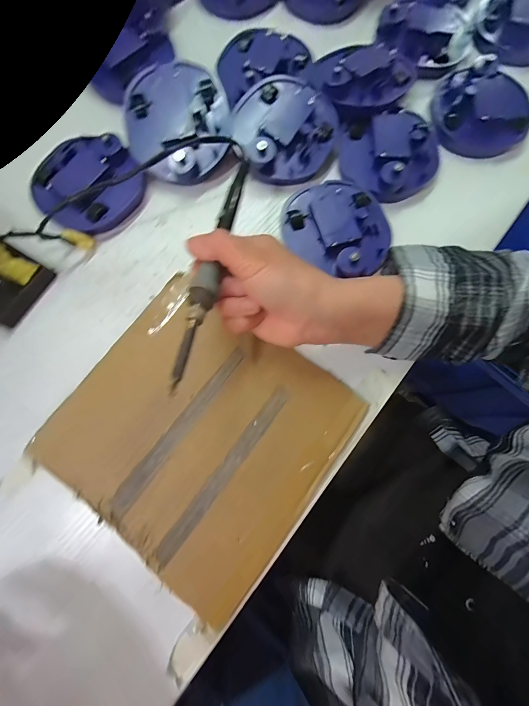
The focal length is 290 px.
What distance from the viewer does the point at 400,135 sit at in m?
0.308

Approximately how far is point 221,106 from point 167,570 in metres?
0.434

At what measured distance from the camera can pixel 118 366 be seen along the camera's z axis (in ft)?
0.898

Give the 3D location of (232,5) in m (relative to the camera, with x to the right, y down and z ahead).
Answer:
(-0.040, -0.439, 0.370)

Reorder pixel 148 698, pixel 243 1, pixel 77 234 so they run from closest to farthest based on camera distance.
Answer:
1. pixel 148 698
2. pixel 77 234
3. pixel 243 1

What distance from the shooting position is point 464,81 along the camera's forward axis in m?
0.320

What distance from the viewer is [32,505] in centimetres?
25.3

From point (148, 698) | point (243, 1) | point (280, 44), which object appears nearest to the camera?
point (148, 698)

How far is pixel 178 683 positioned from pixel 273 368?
25.6 centimetres

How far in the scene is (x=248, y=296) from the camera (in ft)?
0.700

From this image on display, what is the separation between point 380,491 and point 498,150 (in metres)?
0.426

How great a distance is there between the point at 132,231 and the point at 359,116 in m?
0.273

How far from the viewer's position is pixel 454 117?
32.0 centimetres

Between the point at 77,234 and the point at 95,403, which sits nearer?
the point at 95,403

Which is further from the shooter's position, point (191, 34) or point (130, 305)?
point (191, 34)

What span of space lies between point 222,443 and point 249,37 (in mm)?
457

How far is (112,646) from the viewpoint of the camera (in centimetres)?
23.3

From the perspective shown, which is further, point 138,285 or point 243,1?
point 243,1

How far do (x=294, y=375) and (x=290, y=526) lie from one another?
12.9 centimetres

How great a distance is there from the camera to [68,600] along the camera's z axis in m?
0.240

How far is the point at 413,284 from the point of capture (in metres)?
0.222

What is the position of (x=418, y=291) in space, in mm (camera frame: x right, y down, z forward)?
(117, -46, 222)

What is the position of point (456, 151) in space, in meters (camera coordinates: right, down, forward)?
(0.217, -0.227, 0.331)
